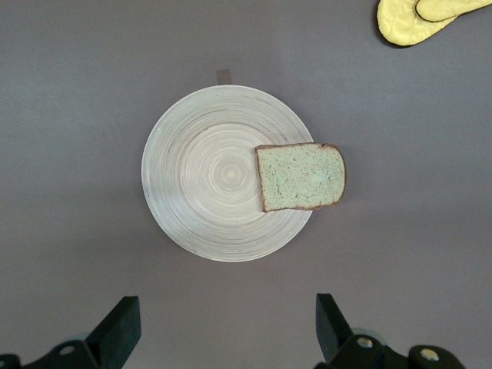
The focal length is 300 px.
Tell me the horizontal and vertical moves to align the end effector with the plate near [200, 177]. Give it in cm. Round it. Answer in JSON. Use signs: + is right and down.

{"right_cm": -8, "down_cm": -5}

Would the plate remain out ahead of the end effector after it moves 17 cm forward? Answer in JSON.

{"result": true}

